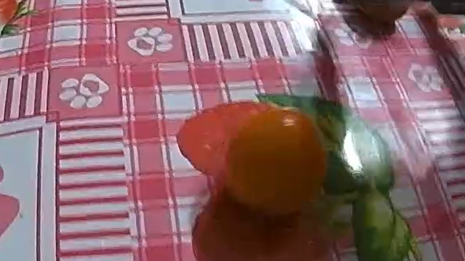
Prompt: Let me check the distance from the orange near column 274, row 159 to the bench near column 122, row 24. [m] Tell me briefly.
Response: About 0.108 meters.

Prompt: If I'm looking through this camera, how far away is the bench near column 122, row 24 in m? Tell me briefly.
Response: That's 0.210 meters.

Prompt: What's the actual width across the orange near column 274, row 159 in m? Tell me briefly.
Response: About 0.032 meters, judging by the image.

